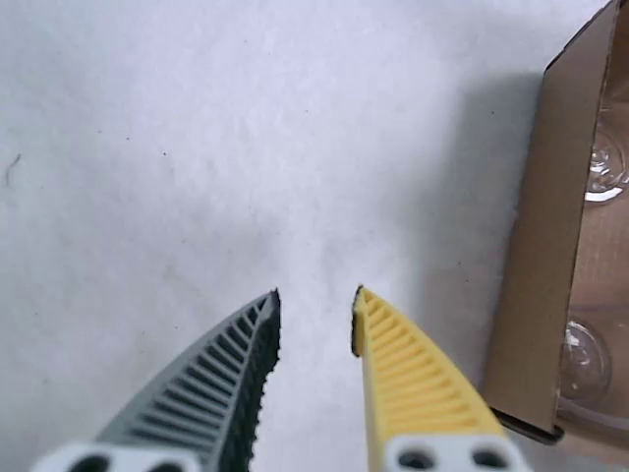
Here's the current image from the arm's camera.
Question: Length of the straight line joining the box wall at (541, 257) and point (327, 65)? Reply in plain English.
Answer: Between the box wall at (541, 257) and point (327, 65), the distance is 4.5 in.

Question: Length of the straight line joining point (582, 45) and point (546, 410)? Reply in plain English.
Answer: Between point (582, 45) and point (546, 410), the distance is 5.0 in.

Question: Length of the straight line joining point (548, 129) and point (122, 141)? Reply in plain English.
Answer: Between point (548, 129) and point (122, 141), the distance is 6.7 in.

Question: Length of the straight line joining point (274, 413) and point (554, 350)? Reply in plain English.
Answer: Between point (274, 413) and point (554, 350), the distance is 3.8 in.

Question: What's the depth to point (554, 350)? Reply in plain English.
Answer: Point (554, 350) appears at a camera distance of 5.0 in.

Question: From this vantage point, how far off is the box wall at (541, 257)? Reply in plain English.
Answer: Seen from the camera, the box wall at (541, 257) lies at a depth of 5.9 in.

